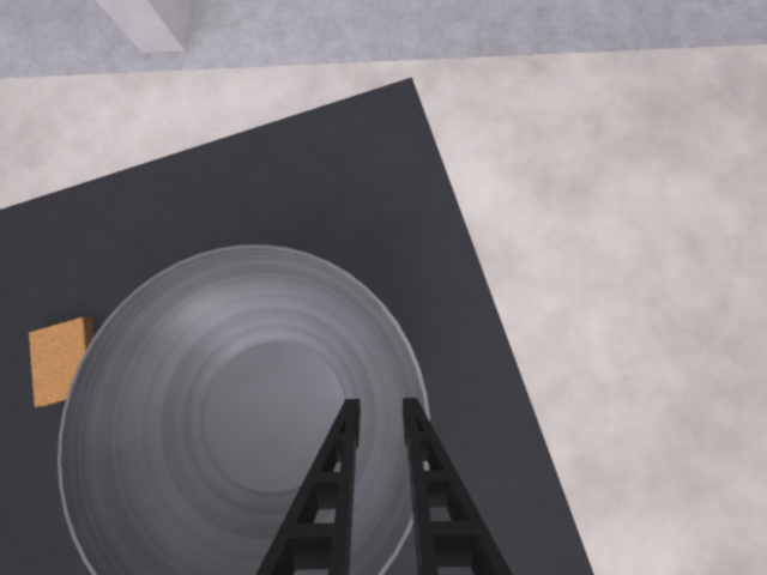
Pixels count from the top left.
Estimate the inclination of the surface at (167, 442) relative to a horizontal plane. 33 deg.
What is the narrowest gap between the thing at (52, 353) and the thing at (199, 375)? 52 millimeters.
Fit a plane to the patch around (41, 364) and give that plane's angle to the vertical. 90 deg.
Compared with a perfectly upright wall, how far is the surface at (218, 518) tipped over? 57 deg.
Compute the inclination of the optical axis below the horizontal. 79 deg.
